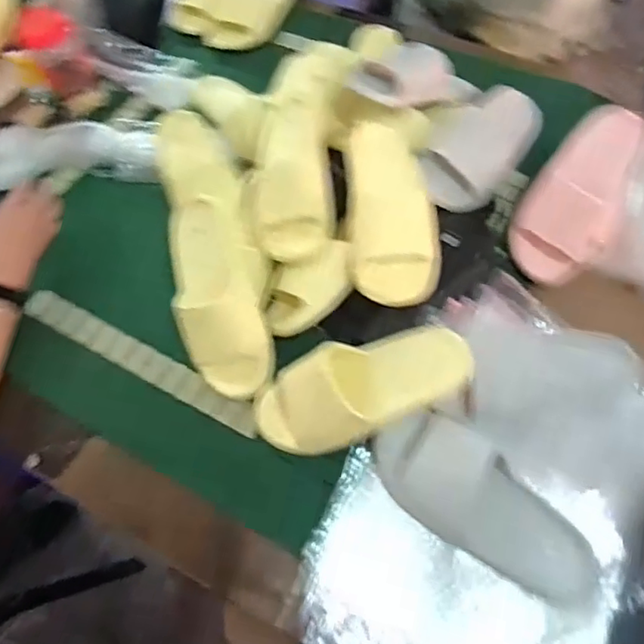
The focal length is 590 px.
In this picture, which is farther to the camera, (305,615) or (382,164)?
(382,164)

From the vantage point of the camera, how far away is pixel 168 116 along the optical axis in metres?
0.955

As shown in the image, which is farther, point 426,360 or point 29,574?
point 29,574

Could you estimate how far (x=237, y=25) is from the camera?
108.5cm

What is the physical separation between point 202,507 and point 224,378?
15.3cm

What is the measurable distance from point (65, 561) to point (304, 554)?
0.837 m

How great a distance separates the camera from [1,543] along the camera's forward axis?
0.942 meters

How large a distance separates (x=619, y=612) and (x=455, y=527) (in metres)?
0.175

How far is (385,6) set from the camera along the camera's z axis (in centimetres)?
124.2

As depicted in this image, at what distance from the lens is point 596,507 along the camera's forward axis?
643 mm

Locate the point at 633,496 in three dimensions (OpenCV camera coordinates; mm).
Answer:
(346, 189, 640)

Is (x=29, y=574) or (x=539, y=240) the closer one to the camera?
(x=539, y=240)

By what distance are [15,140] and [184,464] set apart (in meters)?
0.574

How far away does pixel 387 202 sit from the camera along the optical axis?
754 mm

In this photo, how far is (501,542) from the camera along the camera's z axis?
0.636 m

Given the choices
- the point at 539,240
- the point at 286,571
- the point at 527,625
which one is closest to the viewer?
the point at 527,625

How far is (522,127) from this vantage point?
816 mm

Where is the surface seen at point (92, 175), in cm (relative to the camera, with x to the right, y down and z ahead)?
(-36.3, -23.9, 96.0)

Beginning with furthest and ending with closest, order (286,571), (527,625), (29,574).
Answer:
(29,574), (286,571), (527,625)

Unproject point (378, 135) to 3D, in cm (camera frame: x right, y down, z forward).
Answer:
(8.1, -25.6, 78.1)

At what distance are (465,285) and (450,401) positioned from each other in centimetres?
16.2

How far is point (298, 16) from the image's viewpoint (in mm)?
1096

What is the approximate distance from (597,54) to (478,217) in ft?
4.698
